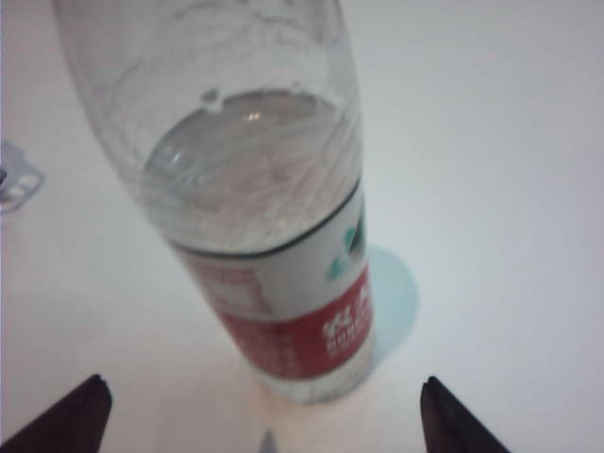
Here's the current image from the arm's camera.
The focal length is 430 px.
the depth at the spot at (387,339) (mm)? In this image, the depth of the spot at (387,339) is roughly 216 mm.
the depth at the spot at (336,24) (mm)? In this image, the depth of the spot at (336,24) is roughly 404 mm.
the depth at the spot at (533,324) (mm)? In this image, the depth of the spot at (533,324) is roughly 209 mm.
the depth at the spot at (582,362) (mm)? In this image, the depth of the spot at (582,362) is roughly 195 mm.
